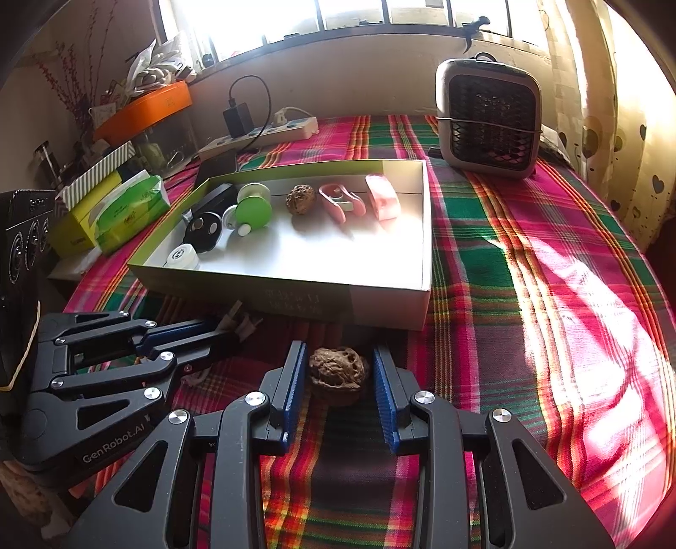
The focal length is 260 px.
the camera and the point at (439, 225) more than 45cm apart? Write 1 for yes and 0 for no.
0

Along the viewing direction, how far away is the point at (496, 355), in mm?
Estimated at 119mm.

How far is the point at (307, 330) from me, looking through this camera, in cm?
The point at (307, 330) sits about 15.2cm away.

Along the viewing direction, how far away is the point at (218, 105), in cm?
That's 50.0cm.

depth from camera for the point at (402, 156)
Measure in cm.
29.2cm from the camera.

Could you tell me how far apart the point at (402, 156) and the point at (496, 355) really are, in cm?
Approximately 26.3cm.

